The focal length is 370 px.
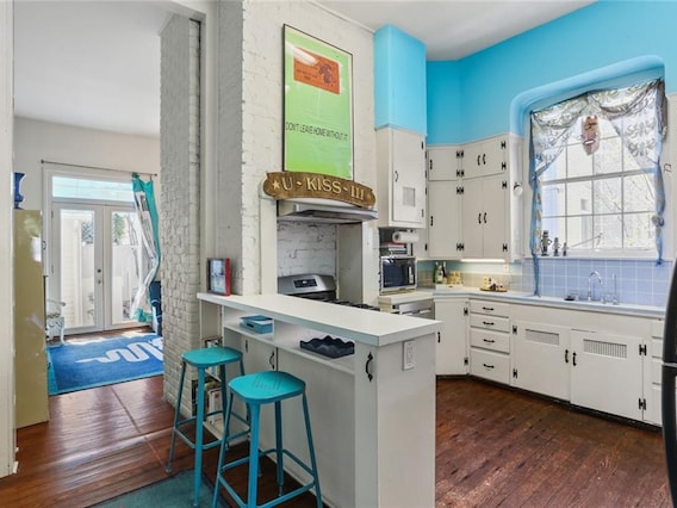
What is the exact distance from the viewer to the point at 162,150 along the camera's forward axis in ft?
11.8

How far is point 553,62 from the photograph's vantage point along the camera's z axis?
3.70 meters

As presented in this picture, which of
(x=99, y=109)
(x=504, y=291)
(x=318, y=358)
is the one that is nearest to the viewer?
(x=318, y=358)

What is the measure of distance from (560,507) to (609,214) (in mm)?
2767

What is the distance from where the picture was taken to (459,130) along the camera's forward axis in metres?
4.44

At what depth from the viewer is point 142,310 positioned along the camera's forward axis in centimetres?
628

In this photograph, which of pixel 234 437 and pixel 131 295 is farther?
pixel 131 295

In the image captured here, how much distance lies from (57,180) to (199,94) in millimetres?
4255

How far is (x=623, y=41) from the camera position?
3.29 metres

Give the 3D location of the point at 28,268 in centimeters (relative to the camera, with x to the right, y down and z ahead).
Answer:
(-255, 12, 293)

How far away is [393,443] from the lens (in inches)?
62.7

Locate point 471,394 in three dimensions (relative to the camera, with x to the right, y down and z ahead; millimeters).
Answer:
(1251, 1329, 3588)

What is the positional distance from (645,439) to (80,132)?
7.83 metres

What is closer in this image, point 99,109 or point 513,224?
point 513,224

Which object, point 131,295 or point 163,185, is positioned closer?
point 163,185

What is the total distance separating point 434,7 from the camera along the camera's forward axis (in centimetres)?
346

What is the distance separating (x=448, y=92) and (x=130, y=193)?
212 inches

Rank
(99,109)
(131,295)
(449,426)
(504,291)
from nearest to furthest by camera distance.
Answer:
(449,426), (504,291), (99,109), (131,295)

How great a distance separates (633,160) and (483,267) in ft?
5.58

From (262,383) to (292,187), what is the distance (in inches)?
63.3

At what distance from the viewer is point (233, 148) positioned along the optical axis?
112 inches

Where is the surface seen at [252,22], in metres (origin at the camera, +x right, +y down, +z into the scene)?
(-0.66, -1.77, 2.80)

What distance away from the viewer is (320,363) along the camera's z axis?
78.9 inches
